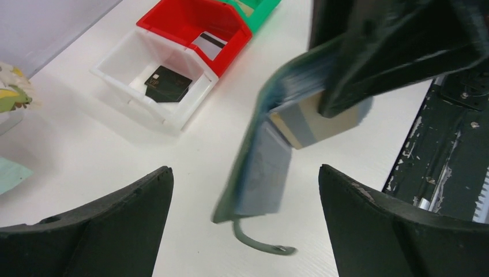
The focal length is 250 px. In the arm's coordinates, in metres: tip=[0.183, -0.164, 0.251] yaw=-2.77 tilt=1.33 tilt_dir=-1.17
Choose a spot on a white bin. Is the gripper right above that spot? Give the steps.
White bin: at (145, 51)
Spot straight below the gripper: (245, 170)
Gap right in the picture ≈ -0.223 m
Gap up in the picture ≈ 0.321 m
Picture right, in the arm's axes = (cos(yaw), sin(yaw)) = (cos(-2.77), sin(-2.77)) = (-0.932, -0.363)
Picture up, in the arm's axes = (-sin(yaw), cos(yaw)) = (0.363, -0.932)
Move = gap right × picture right + gap up × picture up = -0.223 × (-0.932, -0.363) + 0.321 × (0.363, -0.932) = (0.324, -0.218) m
New position = tip + move = (0.183, -0.164) + (0.324, -0.218) = (0.507, -0.382) m
Length of the move = √(0.324² + (-0.218)²) = 0.391 m
Lined up (within 0.02 m)? 0.391 ≥ 0.02, so no
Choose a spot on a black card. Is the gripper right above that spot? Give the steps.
Black card: at (167, 83)
Spot straight below the gripper: (245, 170)
Gap right in the picture ≈ -0.180 m
Gap up in the picture ≈ 0.261 m
Picture right, in the arm's axes = (cos(yaw), sin(yaw)) = (cos(-2.77), sin(-2.77)) = (-0.932, -0.363)
Picture up, in the arm's axes = (-sin(yaw), cos(yaw)) = (0.363, -0.932)
Move = gap right × picture right + gap up × picture up = -0.180 × (-0.932, -0.363) + 0.261 × (0.363, -0.932) = (0.263, -0.178) m
New position = tip + move = (0.183, -0.164) + (0.263, -0.178) = (0.446, -0.342) m
Length of the move = √(0.263² + (-0.178)²) = 0.318 m
Lined up (within 0.02 m)? 0.318 ≥ 0.02, so no
